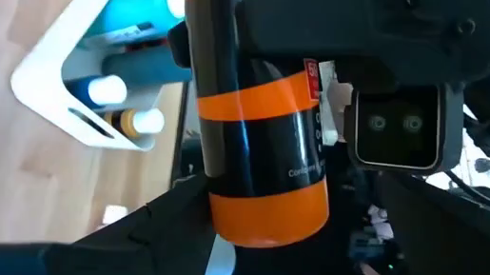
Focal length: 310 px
Q: Left/right offset of the white cap @ <107, 90> with respect to the end effector, in cm?
A: 17.1 centimetres to the left
Q: What's the forward offset of the white cap @ <107, 90> from the fingertips along the tool axis, in cm?
A: 18.8 centimetres
